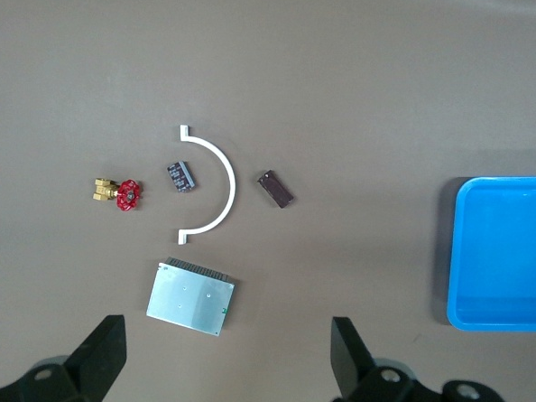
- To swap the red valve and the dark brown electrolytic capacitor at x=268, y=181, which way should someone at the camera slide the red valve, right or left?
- Right
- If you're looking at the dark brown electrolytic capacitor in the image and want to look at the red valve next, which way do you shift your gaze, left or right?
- Left
